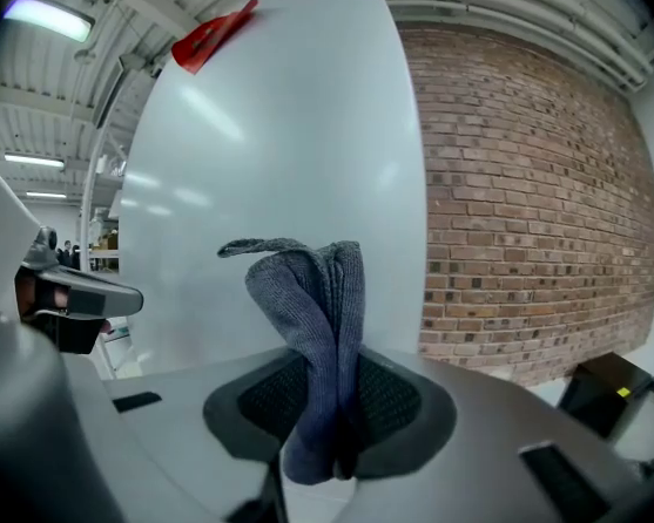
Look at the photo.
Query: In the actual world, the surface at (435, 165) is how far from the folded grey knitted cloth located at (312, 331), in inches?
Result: Roughly 30.8 in.
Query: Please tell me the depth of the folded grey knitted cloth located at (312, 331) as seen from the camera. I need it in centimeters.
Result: About 9.0 cm from the camera.
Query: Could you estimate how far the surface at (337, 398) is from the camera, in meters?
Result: The surface at (337, 398) sits about 0.088 m away.
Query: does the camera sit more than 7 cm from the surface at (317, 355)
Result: Yes
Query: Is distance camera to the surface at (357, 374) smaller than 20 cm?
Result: Yes
